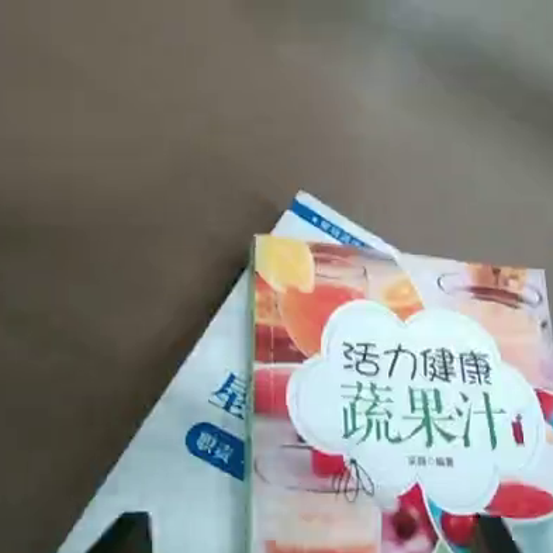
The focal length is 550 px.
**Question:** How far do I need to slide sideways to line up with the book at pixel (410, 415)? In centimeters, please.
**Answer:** Right 3.9 centimeters.

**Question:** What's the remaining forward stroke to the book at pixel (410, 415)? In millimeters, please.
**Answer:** 122 millimeters.

